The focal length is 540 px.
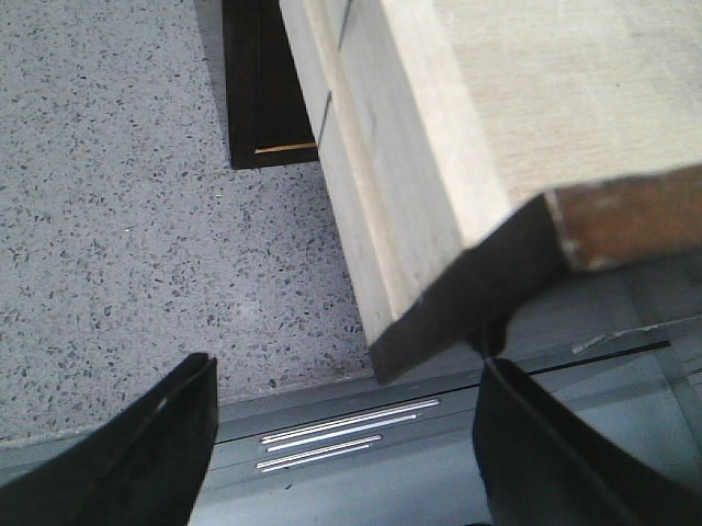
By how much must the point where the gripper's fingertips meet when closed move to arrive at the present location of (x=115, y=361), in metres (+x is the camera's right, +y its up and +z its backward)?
(-0.095, -0.016, -0.105)

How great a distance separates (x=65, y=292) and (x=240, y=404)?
0.088 m

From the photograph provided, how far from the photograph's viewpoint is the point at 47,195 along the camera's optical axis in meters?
0.247

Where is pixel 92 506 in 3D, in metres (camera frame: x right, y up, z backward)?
(-0.030, -0.030, -0.062)

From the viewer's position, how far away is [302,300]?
0.246 metres

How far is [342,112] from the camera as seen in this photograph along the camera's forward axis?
0.122 metres

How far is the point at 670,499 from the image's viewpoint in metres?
0.069

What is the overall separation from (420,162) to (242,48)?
148 millimetres

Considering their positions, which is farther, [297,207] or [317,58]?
[297,207]

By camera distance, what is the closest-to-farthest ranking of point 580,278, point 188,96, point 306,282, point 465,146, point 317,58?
point 580,278, point 465,146, point 317,58, point 306,282, point 188,96

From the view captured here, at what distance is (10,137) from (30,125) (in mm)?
10

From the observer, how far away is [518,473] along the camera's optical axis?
0.309ft

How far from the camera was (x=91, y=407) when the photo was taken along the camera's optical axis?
212 millimetres

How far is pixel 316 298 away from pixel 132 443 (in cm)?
17.2

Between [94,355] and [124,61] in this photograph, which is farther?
[124,61]

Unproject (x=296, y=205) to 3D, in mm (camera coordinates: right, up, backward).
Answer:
(-27, 18, -268)

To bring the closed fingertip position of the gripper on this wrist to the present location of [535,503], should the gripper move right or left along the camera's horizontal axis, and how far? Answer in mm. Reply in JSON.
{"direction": "right", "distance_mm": 30}

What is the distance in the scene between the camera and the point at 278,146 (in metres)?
0.265

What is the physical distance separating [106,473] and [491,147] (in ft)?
0.438

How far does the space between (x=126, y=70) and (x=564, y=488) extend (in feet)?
0.934

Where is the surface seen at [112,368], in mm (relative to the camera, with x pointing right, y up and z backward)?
(-96, -51, -219)

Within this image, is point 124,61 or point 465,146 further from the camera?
point 124,61

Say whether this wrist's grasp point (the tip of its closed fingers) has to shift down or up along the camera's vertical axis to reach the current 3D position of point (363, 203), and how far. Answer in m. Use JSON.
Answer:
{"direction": "up", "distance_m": 0.041}

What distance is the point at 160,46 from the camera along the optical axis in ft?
0.975

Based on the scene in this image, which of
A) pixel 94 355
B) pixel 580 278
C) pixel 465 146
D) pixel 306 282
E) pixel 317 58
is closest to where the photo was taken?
pixel 580 278

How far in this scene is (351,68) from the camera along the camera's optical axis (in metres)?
0.112

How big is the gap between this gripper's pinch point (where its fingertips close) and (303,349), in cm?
12.3
